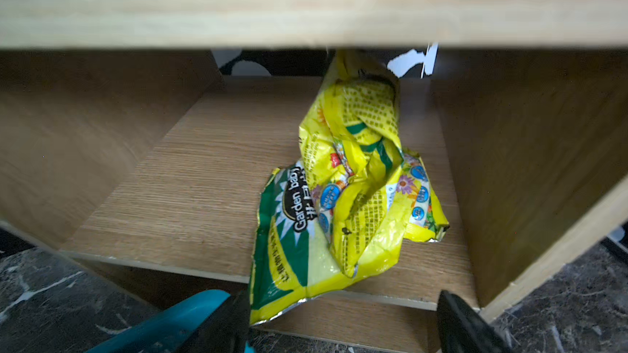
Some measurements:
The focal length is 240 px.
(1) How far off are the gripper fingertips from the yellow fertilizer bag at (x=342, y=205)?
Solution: 4.5 cm
